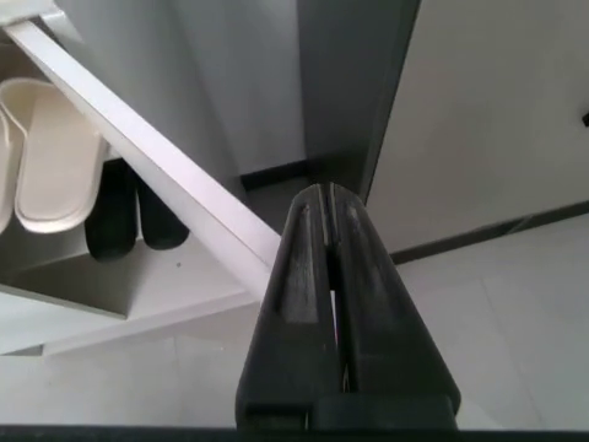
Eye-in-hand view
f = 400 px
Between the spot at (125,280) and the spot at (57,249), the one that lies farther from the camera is the spot at (125,280).
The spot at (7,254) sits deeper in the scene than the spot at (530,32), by 0.350 m.
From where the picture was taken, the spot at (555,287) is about 0.955 m away.
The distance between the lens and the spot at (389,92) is 0.293 m.
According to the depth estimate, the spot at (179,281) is 0.841 m from the camera.
